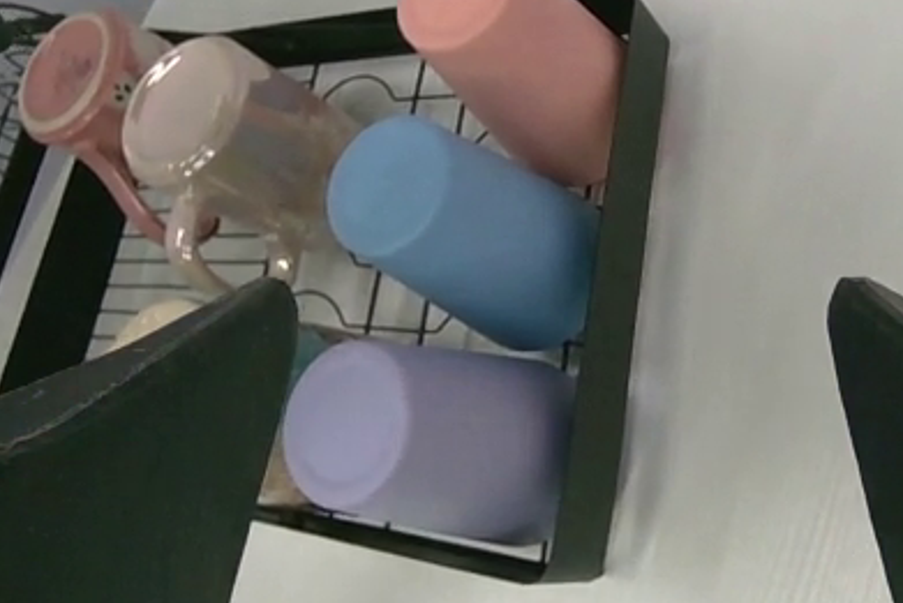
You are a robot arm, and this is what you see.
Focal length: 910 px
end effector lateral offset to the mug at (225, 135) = 0.170 meters to the left.
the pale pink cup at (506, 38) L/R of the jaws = Left.
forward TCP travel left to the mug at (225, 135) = 0.218 meters.
